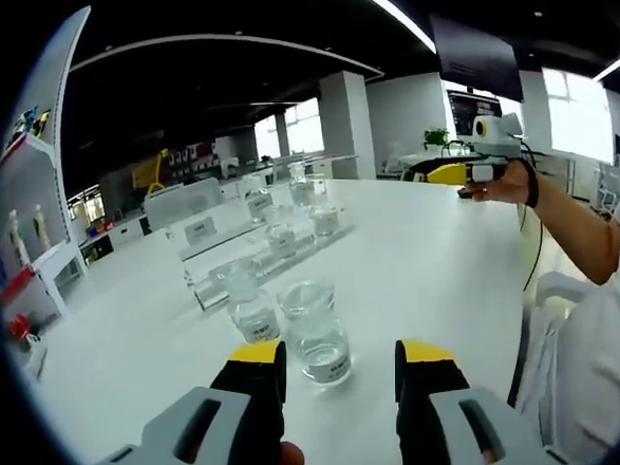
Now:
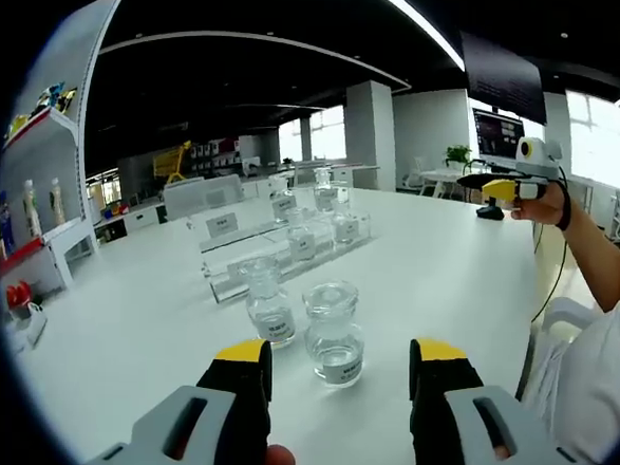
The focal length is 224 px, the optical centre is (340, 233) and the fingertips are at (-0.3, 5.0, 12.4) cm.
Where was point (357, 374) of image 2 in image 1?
[346, 371]
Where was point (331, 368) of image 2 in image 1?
[317, 367]
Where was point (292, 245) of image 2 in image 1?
[271, 244]
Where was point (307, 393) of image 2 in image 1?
[299, 393]
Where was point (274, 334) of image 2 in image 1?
[259, 337]
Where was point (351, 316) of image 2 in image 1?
[331, 312]
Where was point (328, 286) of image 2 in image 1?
[304, 284]
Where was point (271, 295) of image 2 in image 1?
[252, 298]
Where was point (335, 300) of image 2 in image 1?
[312, 298]
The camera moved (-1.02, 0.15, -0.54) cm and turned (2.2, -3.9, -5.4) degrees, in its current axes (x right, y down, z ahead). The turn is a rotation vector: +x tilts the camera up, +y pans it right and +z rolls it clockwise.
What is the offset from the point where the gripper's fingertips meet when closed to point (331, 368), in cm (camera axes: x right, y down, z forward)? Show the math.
In image 1: (317, 367)
Lens distortion: too large to triangulate
Depth ~ 14.8 cm
Right of the camera ~ -0.7 cm
Down from the camera ~ 10.3 cm
From the fingertips = (right, down, depth) - fingertips = (-0.7, 10.3, 14.8) - (-0.3, 5.0, 12.4) = (-0.4, 5.3, 2.4) cm
Between the fingers? no
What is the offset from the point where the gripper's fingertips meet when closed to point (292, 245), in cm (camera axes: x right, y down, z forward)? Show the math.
In image 1: (271, 244)
Lens distortion: small
With the camera's turn undone = (271, 244) rotated by (-2.2, 3.9, 5.4) degrees = (286, 247)
Disparity in x = 286 - 292 = -6 px, too small to triangulate
Depth ~ 36.1 cm
Right of the camera ~ -8.0 cm
Down from the camera ~ 2.1 cm
From the fingertips = (right, down, depth) - fingertips = (-8.0, 2.1, 36.1) - (-0.3, 5.0, 12.4) = (-7.7, -2.9, 23.7) cm
Between the fingers? no
